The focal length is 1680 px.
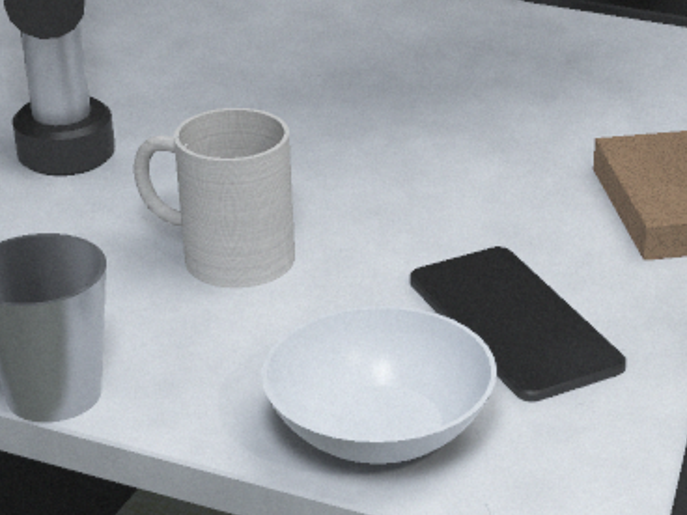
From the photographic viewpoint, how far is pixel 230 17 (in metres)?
1.463

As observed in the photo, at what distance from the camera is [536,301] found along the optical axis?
1.059 metres

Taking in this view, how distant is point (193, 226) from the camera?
108.5 cm

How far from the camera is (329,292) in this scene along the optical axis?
1090 millimetres

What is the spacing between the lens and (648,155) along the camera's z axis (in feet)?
3.875

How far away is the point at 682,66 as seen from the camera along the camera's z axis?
136.8cm

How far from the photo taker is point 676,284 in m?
1.087

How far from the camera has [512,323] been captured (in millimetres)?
1038
